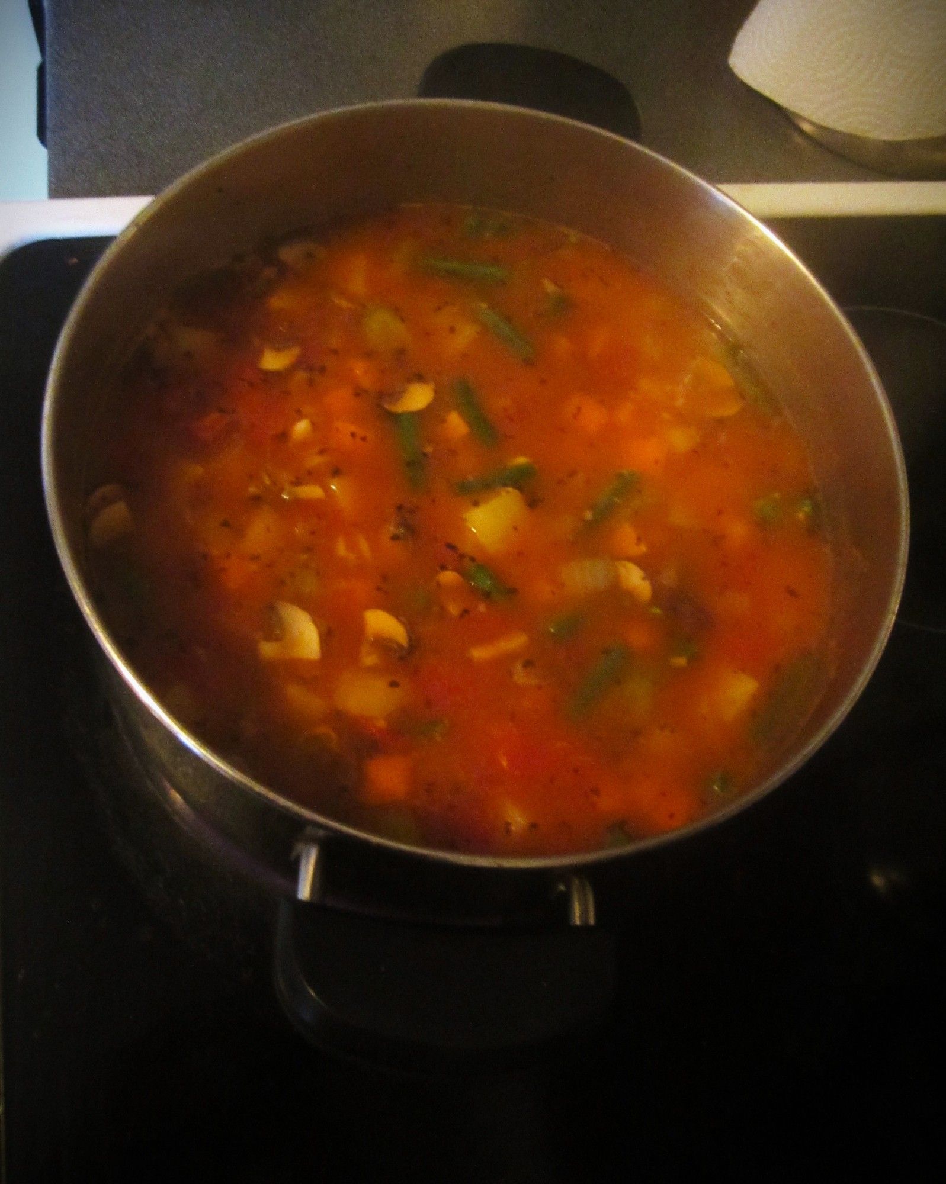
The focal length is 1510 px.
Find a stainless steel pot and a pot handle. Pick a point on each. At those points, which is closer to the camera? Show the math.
Stainless steel pot: pixel (558, 194), depth ~ 51.3 cm
Pot handle: pixel (438, 983), depth ~ 41.2 cm
Compare the depths: 41.2 < 51.3
Closer to the camera: pot handle
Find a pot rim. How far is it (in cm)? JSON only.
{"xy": [344, 826], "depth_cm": 37.0}
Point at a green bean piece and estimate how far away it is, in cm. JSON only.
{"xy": [466, 270], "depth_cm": 51.3}
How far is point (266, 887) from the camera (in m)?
0.444
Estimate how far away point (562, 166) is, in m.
0.500
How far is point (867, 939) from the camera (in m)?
0.458
